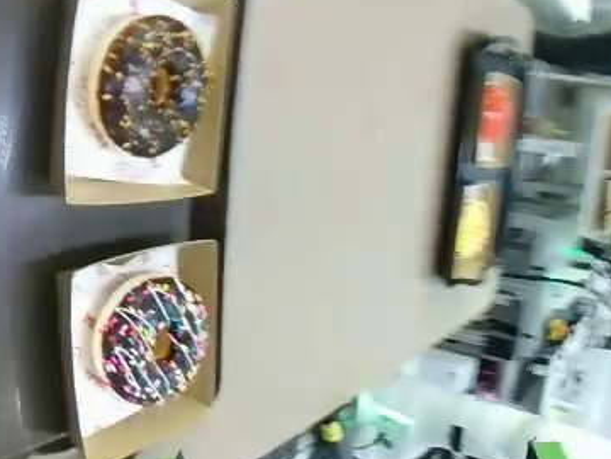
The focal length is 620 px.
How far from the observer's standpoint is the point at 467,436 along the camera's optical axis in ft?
3.484

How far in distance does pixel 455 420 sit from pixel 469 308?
0.212m

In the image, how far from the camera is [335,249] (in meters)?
0.681

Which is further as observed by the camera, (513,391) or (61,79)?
(513,391)

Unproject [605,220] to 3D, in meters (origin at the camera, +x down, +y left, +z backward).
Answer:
(-0.051, -1.277, -2.420)

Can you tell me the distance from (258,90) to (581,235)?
2287 millimetres

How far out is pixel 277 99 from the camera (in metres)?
0.554

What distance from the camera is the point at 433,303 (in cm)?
96.4

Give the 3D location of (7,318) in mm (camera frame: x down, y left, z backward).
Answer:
(53, 189, -355)

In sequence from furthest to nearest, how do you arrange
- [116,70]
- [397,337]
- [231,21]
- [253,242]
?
[397,337]
[253,242]
[231,21]
[116,70]

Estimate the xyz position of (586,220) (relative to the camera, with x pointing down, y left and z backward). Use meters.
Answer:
(-0.049, -1.168, -2.386)

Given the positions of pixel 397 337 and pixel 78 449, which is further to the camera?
pixel 397 337

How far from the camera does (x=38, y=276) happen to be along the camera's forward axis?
371mm

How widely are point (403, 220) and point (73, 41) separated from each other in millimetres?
562

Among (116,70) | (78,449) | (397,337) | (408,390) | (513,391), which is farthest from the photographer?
(513,391)

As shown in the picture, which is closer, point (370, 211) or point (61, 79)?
point (61, 79)

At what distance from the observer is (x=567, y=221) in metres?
2.481

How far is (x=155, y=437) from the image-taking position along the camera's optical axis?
1.435ft

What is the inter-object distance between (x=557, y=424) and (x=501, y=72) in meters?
0.626

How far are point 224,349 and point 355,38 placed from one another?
1.145ft

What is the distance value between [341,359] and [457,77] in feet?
1.505

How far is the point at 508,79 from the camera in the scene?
3.120 feet

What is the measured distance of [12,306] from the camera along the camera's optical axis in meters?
0.357
